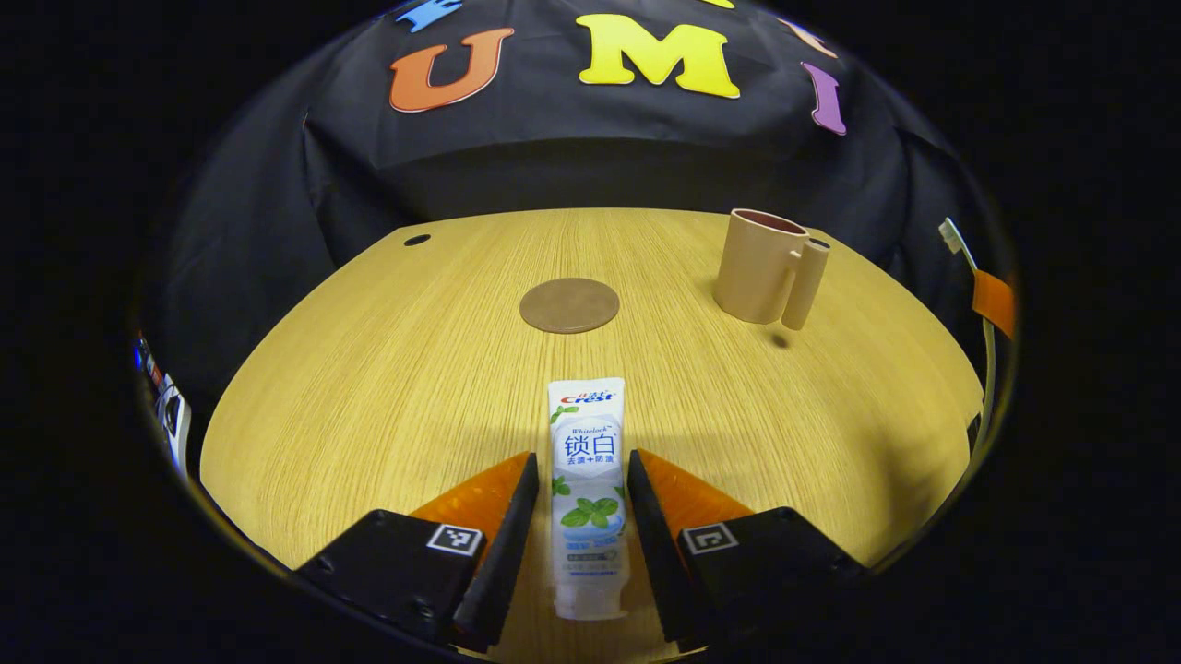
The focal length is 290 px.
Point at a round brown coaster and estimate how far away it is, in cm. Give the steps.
Position in the image: (568, 305)
Edges: (519, 306), (619, 306)
Size in the image = 619 − 519 = 100 px
True size ≈ 9.1 cm
Depth = focal length × true size ÷ size in the image = 290 × 9.1 ÷ 100 = 26.4 cm
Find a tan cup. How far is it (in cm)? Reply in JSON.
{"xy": [762, 267], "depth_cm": 20.5}
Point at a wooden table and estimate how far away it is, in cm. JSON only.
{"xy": [369, 369], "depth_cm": 19.8}
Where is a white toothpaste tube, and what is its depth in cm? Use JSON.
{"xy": [587, 480], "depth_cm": 13.0}
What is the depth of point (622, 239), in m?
0.414
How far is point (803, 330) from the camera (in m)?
0.232
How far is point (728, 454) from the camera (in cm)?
14.5
